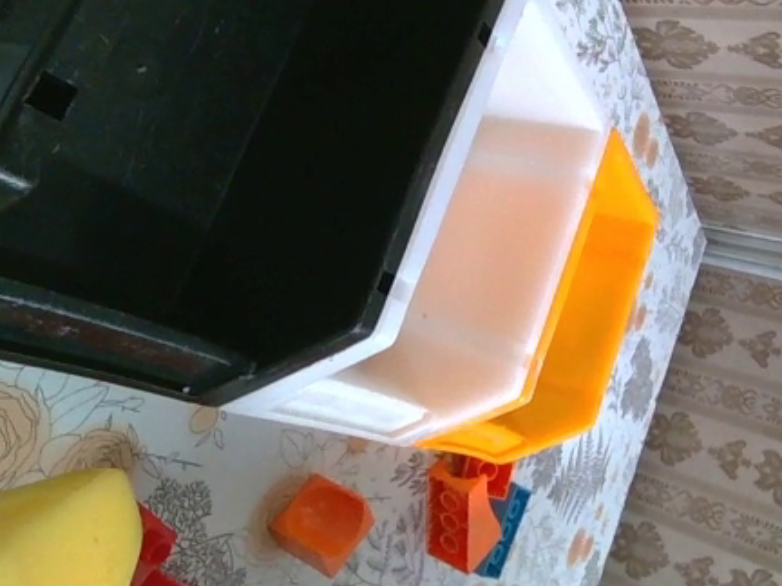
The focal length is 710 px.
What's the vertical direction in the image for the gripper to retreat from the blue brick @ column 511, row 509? up
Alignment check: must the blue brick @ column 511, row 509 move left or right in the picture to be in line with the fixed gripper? left
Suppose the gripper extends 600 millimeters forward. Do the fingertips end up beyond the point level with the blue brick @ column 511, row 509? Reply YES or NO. YES
